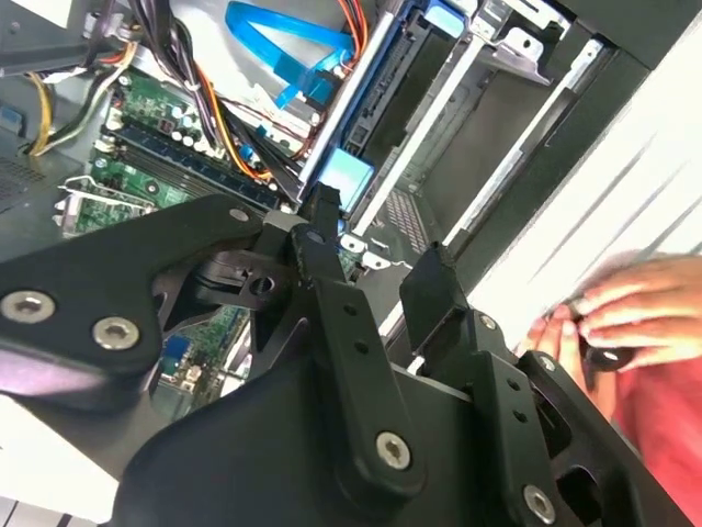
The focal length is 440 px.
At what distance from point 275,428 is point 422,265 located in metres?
0.10

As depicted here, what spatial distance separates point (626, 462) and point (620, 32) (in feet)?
0.53

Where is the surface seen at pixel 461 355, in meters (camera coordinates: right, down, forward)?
(0.029, 0.024, 0.112)

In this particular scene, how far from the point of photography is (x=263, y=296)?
0.11 metres

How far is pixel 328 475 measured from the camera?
0.213 ft

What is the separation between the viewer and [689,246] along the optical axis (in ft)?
1.36

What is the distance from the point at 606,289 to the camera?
0.41m

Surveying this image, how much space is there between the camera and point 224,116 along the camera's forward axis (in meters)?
0.29

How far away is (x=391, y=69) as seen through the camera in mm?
195

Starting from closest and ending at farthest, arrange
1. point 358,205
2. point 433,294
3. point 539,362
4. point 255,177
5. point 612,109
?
1. point 539,362
2. point 433,294
3. point 612,109
4. point 358,205
5. point 255,177

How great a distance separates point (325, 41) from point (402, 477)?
0.732 feet

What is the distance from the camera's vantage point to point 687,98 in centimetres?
34.8

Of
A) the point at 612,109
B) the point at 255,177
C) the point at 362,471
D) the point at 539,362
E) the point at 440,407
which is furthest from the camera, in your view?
the point at 255,177

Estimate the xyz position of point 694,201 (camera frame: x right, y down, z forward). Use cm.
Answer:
(31.5, -5.4, 39.1)

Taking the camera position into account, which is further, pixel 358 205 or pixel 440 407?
pixel 358 205

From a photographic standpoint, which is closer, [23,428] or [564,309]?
[23,428]

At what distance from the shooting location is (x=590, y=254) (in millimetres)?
418

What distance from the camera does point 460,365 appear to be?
108 millimetres

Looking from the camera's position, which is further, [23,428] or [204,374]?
[204,374]

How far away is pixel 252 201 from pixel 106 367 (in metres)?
0.29

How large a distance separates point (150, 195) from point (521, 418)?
0.36 metres

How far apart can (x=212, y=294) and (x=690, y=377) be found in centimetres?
70.0

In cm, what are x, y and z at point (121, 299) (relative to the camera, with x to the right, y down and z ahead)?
(-3.7, 0.6, 7.1)
